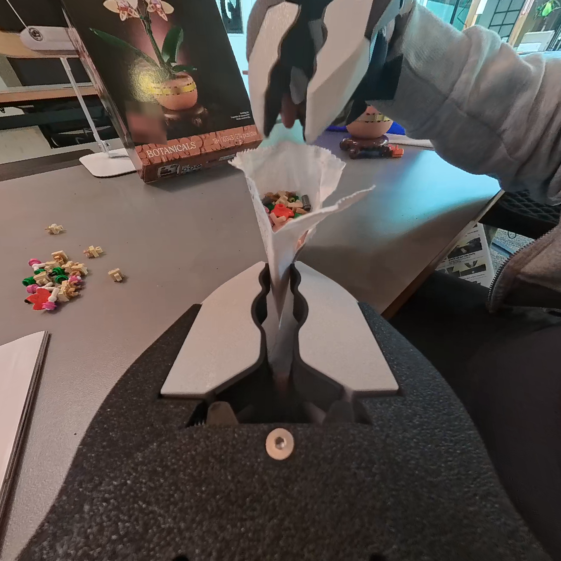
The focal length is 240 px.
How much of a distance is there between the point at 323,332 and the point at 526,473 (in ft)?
0.636

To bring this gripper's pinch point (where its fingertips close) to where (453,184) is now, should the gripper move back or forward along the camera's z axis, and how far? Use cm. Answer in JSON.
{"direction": "forward", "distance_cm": 17.3}

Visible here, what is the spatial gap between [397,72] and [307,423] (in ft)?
0.800

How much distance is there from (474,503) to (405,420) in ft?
0.055

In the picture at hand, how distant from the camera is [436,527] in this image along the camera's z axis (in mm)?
39

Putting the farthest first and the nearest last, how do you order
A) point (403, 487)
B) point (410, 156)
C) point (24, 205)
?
point (410, 156) → point (24, 205) → point (403, 487)

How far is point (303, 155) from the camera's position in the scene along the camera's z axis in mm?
150

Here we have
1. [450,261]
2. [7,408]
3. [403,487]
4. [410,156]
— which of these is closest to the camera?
[403,487]

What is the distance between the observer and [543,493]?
143 mm

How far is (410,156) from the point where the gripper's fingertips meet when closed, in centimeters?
40.8

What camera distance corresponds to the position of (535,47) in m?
3.966

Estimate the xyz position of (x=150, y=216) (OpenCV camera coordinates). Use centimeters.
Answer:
(-15.3, -7.5, 27.6)

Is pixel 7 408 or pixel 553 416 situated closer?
pixel 7 408

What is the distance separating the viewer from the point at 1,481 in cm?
9.7

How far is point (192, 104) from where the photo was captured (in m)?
0.327

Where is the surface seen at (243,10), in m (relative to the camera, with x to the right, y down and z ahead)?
(-0.637, -4.649, 4.055)

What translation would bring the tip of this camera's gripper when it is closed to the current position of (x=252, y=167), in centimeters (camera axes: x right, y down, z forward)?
(-1.8, -6.4, 0.8)

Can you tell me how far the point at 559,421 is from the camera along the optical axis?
6.05 inches

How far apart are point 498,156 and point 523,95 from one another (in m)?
0.051

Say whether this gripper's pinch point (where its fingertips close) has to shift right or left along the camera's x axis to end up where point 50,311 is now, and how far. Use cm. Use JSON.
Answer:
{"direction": "left", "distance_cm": 16.5}

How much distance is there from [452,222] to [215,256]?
0.792ft

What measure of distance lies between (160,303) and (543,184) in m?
0.400

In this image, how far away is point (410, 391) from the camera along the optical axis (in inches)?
2.48

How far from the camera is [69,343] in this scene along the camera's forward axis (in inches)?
5.89

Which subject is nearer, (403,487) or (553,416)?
(403,487)

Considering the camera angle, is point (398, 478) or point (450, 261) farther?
point (450, 261)

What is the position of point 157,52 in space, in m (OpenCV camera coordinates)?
(-0.156, -0.290, 0.300)
